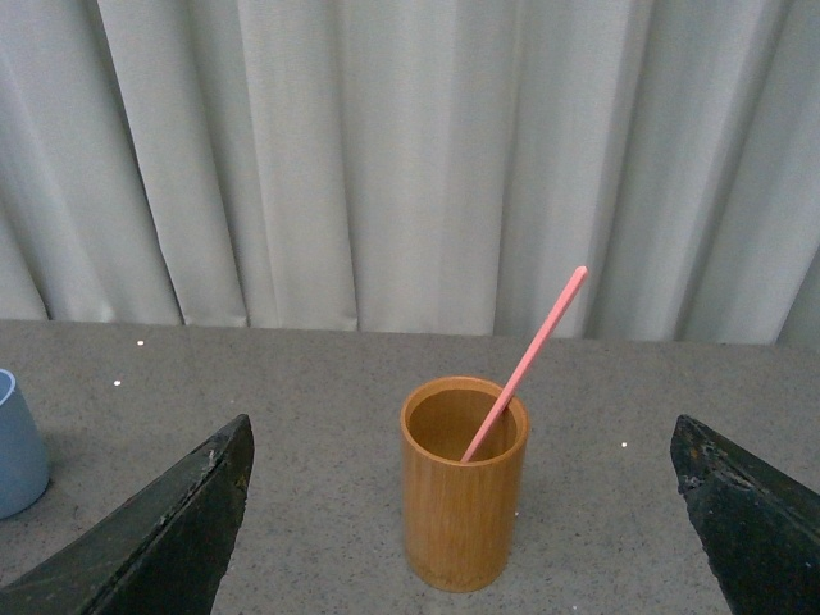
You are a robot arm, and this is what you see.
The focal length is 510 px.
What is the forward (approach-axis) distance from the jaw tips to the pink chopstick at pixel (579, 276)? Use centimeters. About 20.7 cm, forward only.
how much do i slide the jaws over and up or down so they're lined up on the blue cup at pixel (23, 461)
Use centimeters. Move 31.6 cm to the left and 23.3 cm down.
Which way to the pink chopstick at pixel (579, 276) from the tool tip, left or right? Right, as far as I can tell.
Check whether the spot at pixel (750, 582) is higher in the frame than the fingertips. No.
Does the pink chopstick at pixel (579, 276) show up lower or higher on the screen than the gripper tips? In the photo, the pink chopstick at pixel (579, 276) appears higher than the gripper tips.
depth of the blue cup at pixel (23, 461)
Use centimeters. That's 40.1 cm.
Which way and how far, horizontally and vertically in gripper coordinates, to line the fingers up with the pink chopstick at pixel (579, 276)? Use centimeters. In the gripper frame, pointing the fingers straight at the pink chopstick at pixel (579, 276) calls for a shift of 9.5 cm to the right and 6.7 cm down.
